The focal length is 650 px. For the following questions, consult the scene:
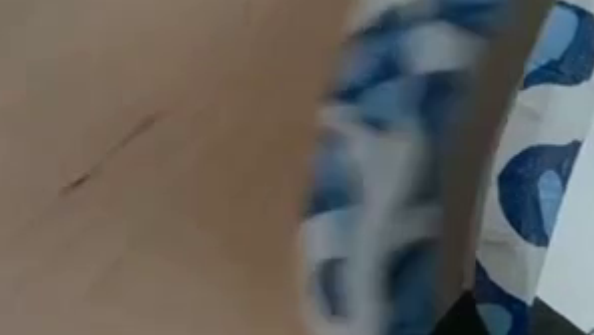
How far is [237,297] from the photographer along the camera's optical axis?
0.480 feet

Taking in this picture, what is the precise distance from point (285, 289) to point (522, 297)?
75 millimetres

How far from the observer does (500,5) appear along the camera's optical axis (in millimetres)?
100

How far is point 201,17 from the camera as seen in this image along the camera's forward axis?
130mm

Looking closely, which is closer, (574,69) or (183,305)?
(574,69)

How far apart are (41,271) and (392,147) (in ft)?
0.231

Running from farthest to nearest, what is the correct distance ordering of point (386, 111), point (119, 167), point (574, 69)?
1. point (119, 167)
2. point (386, 111)
3. point (574, 69)

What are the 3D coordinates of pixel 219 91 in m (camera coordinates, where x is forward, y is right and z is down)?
(0.135, -0.014, -0.015)

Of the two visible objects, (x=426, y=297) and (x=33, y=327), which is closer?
(x=426, y=297)

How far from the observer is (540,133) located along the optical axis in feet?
0.277

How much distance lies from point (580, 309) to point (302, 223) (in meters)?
0.073

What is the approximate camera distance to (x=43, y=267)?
129 millimetres

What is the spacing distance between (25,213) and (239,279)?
0.044 metres

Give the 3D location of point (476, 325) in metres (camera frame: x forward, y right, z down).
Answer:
(0.083, 0.024, 0.021)

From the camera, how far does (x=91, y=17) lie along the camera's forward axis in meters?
0.123

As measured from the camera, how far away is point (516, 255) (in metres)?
0.085

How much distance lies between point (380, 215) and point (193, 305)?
0.055 meters

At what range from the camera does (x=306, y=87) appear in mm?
142

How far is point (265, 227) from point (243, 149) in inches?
0.73

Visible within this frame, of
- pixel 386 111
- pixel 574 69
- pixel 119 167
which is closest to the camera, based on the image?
pixel 574 69

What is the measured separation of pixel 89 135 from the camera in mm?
127

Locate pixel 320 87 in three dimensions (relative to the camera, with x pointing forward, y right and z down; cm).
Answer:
(14.3, 0.6, -1.7)

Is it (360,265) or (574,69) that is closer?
(574,69)
